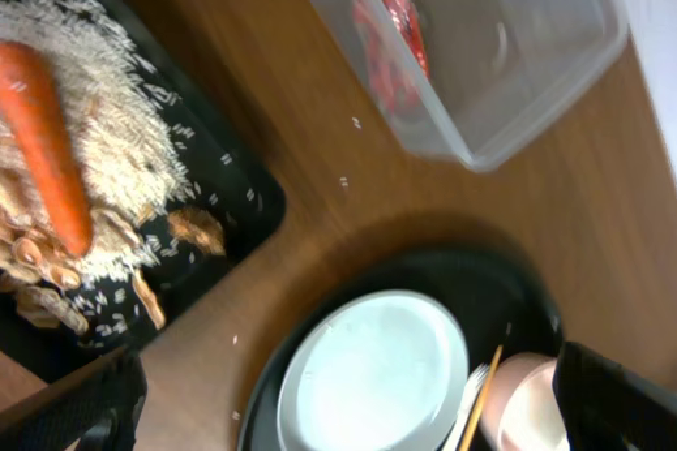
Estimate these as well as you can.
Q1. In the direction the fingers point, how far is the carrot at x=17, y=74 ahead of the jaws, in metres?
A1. 0.175 m.

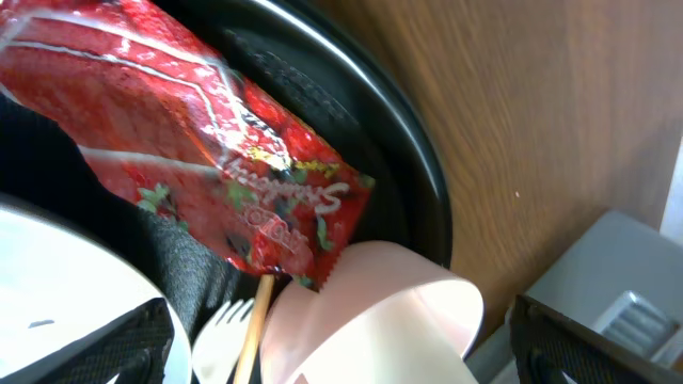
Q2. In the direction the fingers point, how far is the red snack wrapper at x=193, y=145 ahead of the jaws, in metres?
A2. 0.028 m.

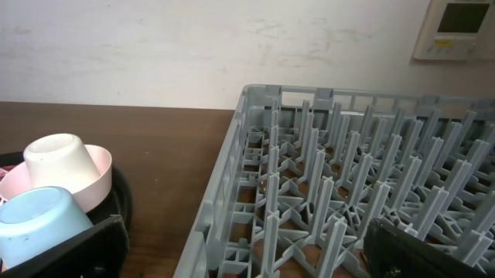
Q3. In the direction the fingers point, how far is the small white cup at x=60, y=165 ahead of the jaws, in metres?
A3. 0.175 m.

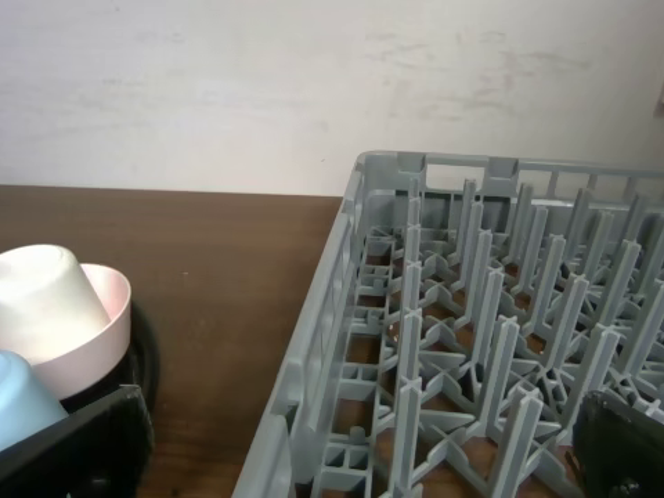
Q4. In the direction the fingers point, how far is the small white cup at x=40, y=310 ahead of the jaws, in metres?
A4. 0.177 m.

